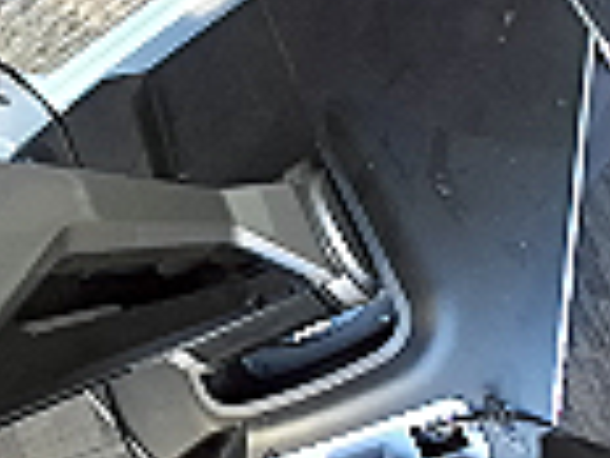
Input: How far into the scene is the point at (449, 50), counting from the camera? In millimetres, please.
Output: It's roughly 404 millimetres from the lens.
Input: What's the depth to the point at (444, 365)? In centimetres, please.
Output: That's 37.8 centimetres.
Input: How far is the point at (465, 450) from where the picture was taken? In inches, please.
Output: It's about 14.5 inches away.
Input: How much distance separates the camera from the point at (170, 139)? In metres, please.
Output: 0.557 metres.
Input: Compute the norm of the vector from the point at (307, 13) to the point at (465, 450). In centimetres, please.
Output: Approximately 42.8 centimetres.
